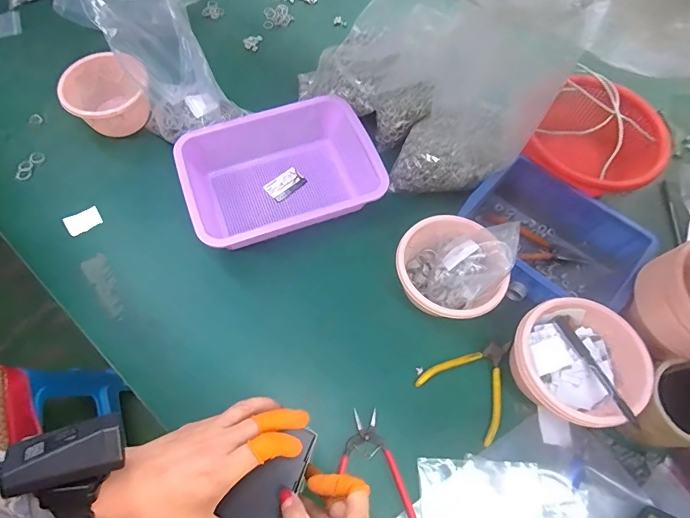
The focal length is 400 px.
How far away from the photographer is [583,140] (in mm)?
726

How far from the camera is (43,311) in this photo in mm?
1184

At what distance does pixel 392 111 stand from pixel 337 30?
1.048 ft

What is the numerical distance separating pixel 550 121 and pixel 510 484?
58.9cm

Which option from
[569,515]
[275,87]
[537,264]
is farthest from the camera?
[275,87]

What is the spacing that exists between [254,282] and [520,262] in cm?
41.4

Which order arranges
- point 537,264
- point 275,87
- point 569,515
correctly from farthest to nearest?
point 275,87, point 537,264, point 569,515

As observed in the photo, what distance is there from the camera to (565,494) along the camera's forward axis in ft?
1.717

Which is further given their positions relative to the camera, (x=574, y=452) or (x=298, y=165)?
(x=298, y=165)

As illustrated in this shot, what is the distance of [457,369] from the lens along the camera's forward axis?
1.921 ft

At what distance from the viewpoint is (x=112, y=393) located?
104.9 centimetres

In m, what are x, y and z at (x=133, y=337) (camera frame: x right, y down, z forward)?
(-0.314, 0.116, 0.563)

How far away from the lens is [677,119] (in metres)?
0.855

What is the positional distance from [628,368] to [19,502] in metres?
0.639

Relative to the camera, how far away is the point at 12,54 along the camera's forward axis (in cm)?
79.4

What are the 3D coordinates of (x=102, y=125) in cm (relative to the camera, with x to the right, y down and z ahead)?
(-42.6, -23.3, 66.2)

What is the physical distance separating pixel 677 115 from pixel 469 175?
0.524 metres

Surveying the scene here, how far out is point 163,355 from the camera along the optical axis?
1.829 feet

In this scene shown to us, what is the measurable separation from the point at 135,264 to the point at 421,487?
0.526 m

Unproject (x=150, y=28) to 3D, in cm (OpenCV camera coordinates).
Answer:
(-40.7, -47.9, 79.8)

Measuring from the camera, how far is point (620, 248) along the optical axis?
66.2cm

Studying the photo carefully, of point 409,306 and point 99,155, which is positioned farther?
point 99,155
